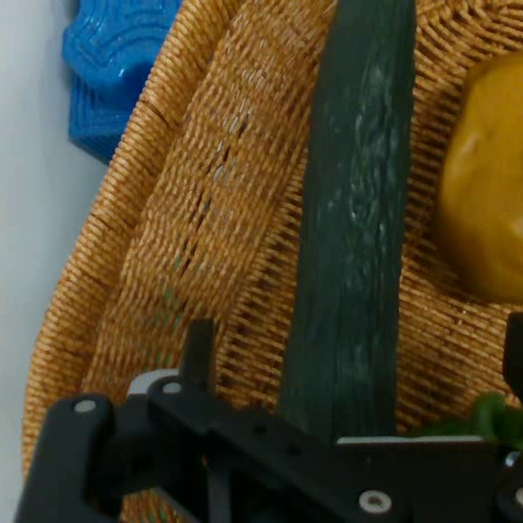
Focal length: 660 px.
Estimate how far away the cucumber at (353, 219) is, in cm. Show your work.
True size ≈ 3.3 cm
Endpoints: (303, 217), (403, 222)
Apparent size = √((403 − 303)² + (222 − 217)²) = 100 px
Distance from the camera = focal length × true size ÷ apparent size = 660 × 3.3 ÷ 100 = 21.8 cm
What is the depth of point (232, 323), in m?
0.299
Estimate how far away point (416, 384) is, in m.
0.274
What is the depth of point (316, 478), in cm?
10.1
